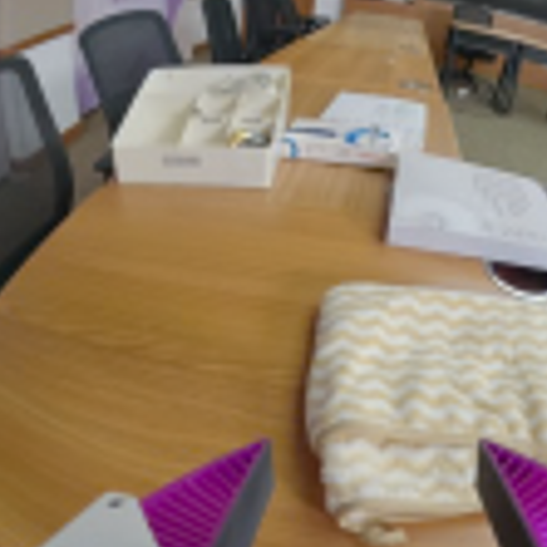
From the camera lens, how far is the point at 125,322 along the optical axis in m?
0.351

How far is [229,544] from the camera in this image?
0.316 ft

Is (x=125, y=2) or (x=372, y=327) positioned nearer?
(x=372, y=327)

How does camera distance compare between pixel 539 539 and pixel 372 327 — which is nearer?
pixel 539 539

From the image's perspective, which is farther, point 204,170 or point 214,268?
point 204,170

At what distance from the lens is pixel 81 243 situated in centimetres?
44.0

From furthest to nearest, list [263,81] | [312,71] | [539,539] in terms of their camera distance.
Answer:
[312,71]
[263,81]
[539,539]

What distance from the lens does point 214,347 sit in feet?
1.076

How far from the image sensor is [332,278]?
389 millimetres

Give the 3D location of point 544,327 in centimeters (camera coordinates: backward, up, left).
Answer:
(-29.5, -4.4, -21.4)

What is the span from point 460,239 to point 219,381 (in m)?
0.269

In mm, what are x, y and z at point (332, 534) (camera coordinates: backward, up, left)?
(-212, -148, -26)

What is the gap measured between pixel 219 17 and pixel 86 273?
5.393 ft

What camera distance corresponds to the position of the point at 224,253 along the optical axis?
1.383 ft

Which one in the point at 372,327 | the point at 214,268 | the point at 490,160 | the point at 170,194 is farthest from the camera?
the point at 490,160

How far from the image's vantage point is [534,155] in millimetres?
2596

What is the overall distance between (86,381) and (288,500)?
175mm

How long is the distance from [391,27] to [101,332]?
2323mm

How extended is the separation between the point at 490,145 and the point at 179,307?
296.4 cm

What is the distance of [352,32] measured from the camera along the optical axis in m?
1.707

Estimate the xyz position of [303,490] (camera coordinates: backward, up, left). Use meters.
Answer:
(-0.235, -0.129, -0.012)

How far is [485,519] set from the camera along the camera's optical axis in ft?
0.675

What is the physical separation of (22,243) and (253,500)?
1.038m
